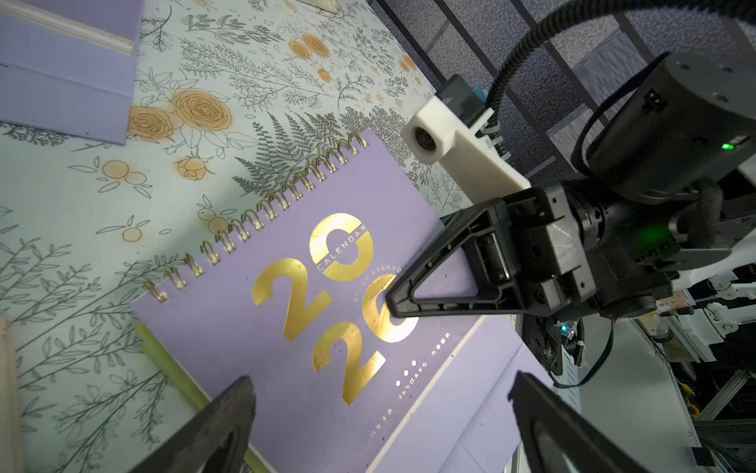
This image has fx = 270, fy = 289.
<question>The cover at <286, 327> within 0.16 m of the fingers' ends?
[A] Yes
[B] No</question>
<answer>[A] Yes</answer>
